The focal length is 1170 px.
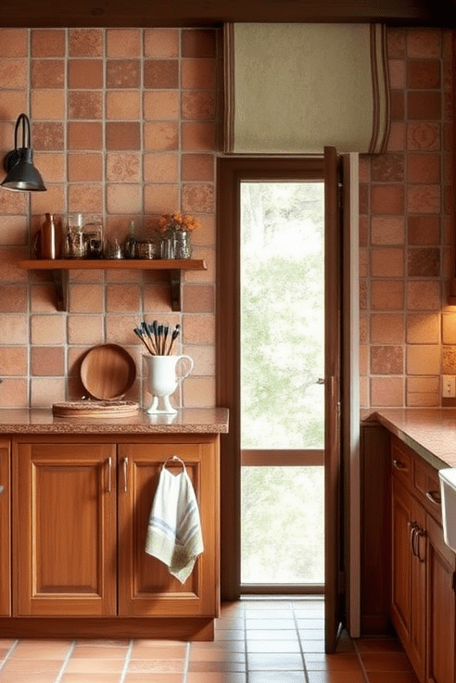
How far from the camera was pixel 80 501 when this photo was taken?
460cm

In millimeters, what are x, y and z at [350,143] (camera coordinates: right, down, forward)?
(514, -830, 4951)

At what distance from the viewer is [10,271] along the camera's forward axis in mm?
5072

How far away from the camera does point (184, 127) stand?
505 cm

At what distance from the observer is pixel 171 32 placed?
5.03 m

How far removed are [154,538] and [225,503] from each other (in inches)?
29.6

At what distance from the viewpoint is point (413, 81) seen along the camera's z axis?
197 inches

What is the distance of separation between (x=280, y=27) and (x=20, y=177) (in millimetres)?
1252

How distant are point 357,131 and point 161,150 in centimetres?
83

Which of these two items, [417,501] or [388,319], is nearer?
[417,501]

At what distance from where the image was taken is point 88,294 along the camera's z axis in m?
5.07

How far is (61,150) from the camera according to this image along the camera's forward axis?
5035mm

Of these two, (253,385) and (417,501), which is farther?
(253,385)

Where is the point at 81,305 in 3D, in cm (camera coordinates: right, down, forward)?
(-64, -16, 508)

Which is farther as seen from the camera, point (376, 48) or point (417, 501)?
point (376, 48)

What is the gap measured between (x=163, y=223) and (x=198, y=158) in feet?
1.11

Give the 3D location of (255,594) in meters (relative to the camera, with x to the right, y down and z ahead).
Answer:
(0.12, 1.14, 5.27)

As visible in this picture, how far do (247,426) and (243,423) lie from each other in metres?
0.03

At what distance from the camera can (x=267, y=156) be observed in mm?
5110

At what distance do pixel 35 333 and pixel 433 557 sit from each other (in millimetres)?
2177

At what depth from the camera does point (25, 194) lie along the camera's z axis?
5.05 metres
